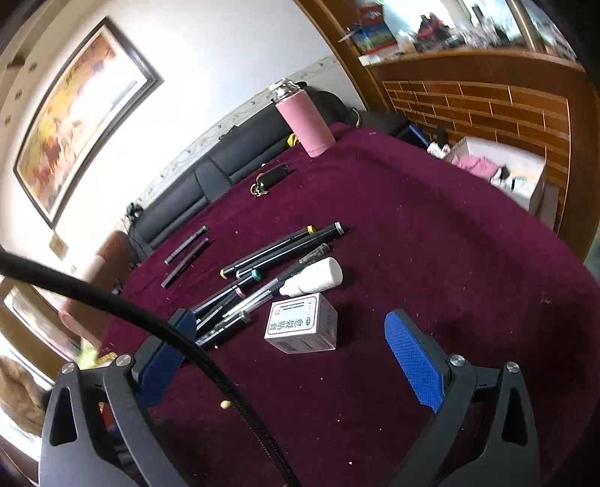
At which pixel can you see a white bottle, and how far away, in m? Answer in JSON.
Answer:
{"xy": [313, 279], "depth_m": 0.207}

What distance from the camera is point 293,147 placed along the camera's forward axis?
1.925ft

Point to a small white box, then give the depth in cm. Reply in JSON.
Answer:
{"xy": [302, 328], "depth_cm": 15.7}

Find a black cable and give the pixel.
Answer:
(158,330)

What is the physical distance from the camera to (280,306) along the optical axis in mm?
185

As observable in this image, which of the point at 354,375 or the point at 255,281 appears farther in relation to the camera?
the point at 255,281

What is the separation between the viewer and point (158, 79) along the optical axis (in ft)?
3.656

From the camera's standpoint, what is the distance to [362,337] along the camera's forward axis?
0.162 m

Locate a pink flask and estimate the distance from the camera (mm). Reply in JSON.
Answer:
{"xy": [306, 122], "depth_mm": 408}

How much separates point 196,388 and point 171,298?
227 mm

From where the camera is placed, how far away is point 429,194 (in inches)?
8.24

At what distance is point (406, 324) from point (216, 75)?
5.716ft

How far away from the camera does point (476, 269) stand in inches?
5.30

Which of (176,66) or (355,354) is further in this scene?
(176,66)

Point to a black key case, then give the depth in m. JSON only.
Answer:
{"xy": [272, 178], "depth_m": 0.469}

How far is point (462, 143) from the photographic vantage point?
498mm

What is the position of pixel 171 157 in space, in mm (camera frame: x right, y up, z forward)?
(-871, 666, 1463)

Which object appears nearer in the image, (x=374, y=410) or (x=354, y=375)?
(x=374, y=410)

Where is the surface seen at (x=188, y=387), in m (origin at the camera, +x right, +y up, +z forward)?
(-0.118, -0.164, 0.217)

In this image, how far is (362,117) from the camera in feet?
3.708

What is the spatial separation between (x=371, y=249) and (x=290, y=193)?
0.734ft

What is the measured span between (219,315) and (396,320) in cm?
21.8
